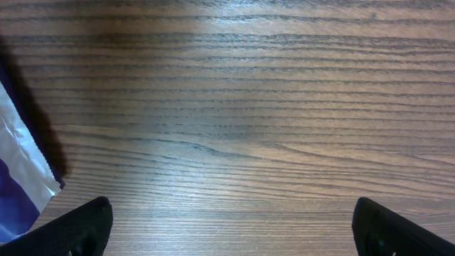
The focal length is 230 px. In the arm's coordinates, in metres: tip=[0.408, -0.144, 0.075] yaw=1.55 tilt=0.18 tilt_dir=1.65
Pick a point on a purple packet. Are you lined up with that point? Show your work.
Purple packet: at (30, 183)
Going straight down, the gripper lands at: (207, 127)
Offset right in the picture ~ -0.103 m
Offset up in the picture ~ -0.012 m
Picture right, in the arm's axes = (cos(yaw), sin(yaw)) = (cos(1.55), sin(1.55)) = (0.021, 1.000)
Picture up, in the arm's axes = (-sin(yaw), cos(yaw)) = (-1.000, 0.021)
Move = offset right * picture right + offset up * picture up = -0.103 * (0.021, 1.000) + (-0.012) * (-1.000, 0.021) = (0.010, -0.103) m
Target = tip + move = (0.408, -0.144) + (0.010, -0.103) = (0.418, -0.247) m
Length of the move = sqrt(0.010**2 + (-0.103)**2) = 0.103 m
Lined up (within 0.02 m)? 0.103 >= 0.02, so no
